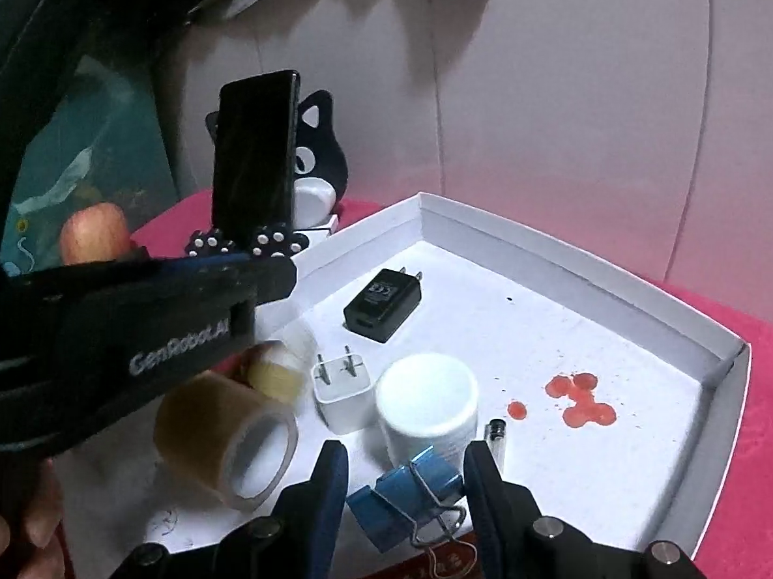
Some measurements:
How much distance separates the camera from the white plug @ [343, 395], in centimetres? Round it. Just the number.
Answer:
18
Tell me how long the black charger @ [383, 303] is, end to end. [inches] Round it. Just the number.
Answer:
2
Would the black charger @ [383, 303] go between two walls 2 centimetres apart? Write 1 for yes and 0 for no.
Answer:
0
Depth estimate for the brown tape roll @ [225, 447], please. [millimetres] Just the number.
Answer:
140
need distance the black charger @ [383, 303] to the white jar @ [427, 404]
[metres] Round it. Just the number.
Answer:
0.11
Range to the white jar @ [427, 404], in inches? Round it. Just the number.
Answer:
5
